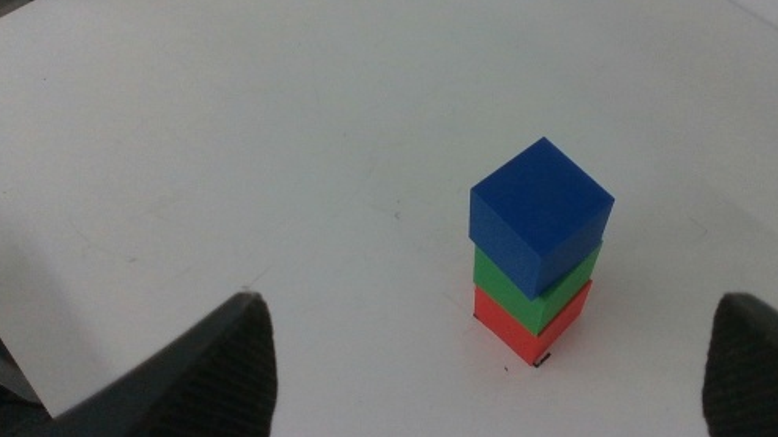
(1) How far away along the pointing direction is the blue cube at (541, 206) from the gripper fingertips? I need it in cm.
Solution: approximately 20.9cm
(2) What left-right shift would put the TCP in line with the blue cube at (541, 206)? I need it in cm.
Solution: 3.5cm to the right
